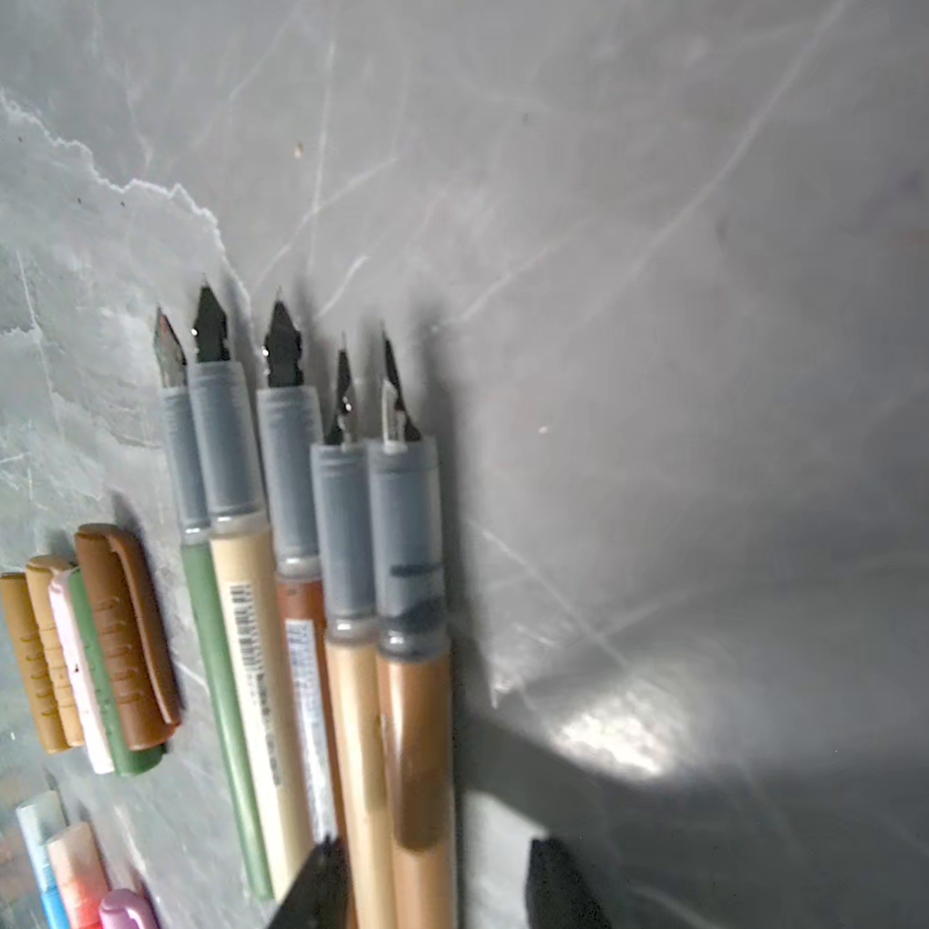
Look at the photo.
Operator: Is the pink pen located at [129, 919] sitting left or right of the fingertips? Tell me briefly.
Robot: Left, as far as I can tell.
Operator: For the TCP to reach the tan pen located at [402, 456], what translation is needed in the TCP frame in centimetres? Tell me briefly.
Robot: Roughly 0.3 cm left, 5.4 cm up and 2.6 cm forward.
Operator: How far is the pink pen located at [129, 919] from the tool's pointing line, up or down, in the wrist camera image in centimetres? Answer in a sentence.
Robot: You need 12.6 cm down.
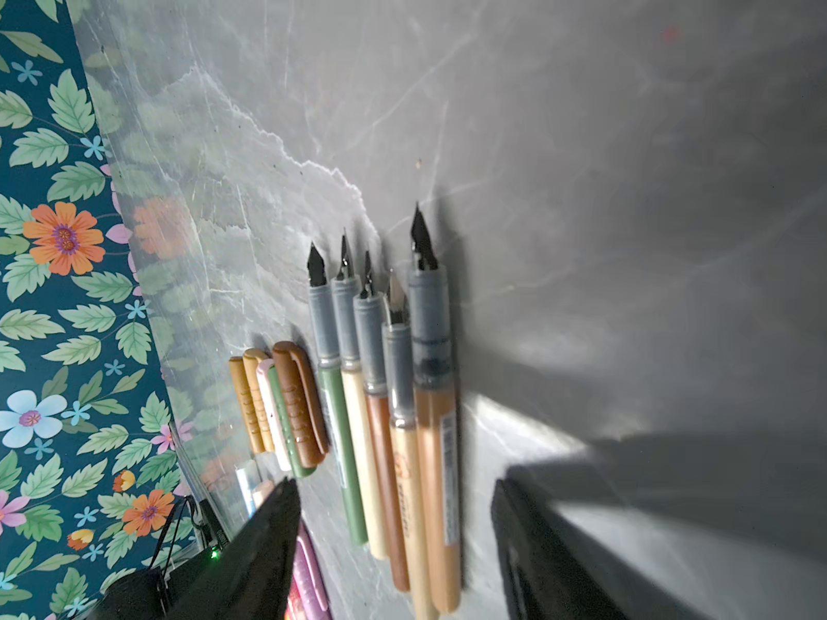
Operator: Is the pink pen located at [307, 575] sitting left or right of the fingertips? Tell me briefly.
Robot: Left, as far as I can tell.
Operator: How far is the pink pen located at [307, 575] from the tool's pointing line, up or down, in the wrist camera image in centimetres? Answer in a sentence.
Robot: You need 16.4 cm down.
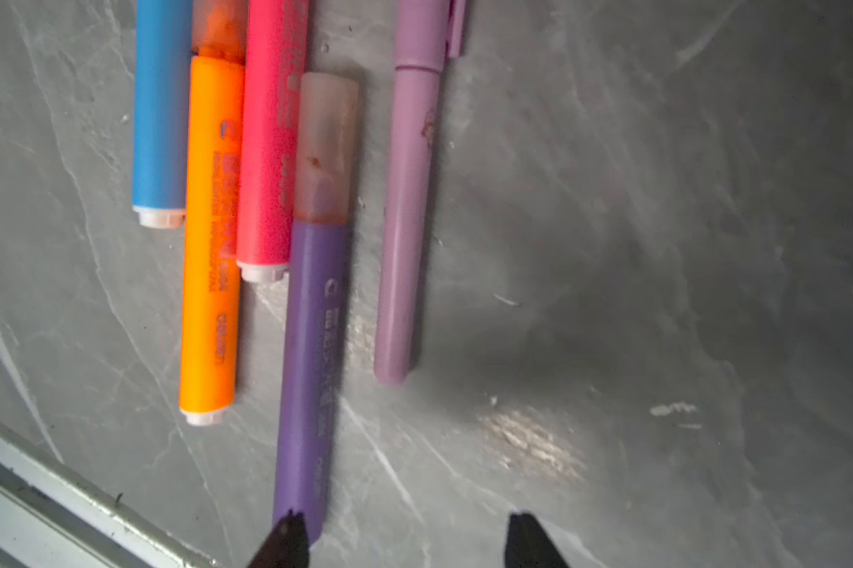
Operator: Is the purple highlighter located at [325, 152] sitting left or right of the fingertips? Tell me briefly.
Robot: Left, as far as I can tell.
Operator: How far is the pink pen located at [406, 194] from the tool's pointing line, up or down, in the wrist camera image in centimetres? Answer in a sentence.
Robot: You need 4.7 cm up.
